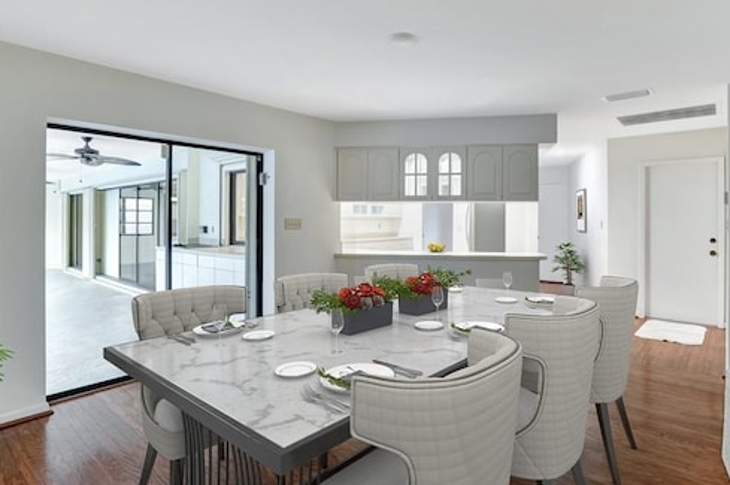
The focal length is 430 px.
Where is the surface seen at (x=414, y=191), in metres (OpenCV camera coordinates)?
(0.58, -0.59, 4.83)

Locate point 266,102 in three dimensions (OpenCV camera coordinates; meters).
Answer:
(-0.93, -1.36, 4.17)

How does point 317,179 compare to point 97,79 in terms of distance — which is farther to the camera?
point 317,179

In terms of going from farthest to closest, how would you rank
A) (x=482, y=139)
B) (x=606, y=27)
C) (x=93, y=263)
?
(x=93, y=263)
(x=482, y=139)
(x=606, y=27)

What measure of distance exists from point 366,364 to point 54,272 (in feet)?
21.4

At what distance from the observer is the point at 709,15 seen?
2.06 meters

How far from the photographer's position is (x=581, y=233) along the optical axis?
6.94m

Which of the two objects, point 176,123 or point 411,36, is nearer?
point 411,36

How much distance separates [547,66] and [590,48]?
0.38m

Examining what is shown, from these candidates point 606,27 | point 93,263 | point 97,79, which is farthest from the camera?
point 93,263

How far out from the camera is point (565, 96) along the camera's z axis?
11.8 feet

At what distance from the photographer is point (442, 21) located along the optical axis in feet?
7.54

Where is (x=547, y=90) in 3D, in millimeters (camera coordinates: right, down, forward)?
(1563, -1303, 3452)

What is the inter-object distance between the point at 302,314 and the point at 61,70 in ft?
7.79

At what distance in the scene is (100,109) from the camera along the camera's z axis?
10.6 feet

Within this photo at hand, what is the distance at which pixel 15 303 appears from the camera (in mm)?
2993

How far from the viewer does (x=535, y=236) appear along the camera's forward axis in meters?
5.30

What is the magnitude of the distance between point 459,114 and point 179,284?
332 centimetres

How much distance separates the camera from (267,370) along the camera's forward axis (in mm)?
1623

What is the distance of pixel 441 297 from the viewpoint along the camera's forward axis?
2326mm

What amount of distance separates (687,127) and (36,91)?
19.9ft

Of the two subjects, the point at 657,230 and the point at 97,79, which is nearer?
the point at 97,79

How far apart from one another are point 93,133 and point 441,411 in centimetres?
352
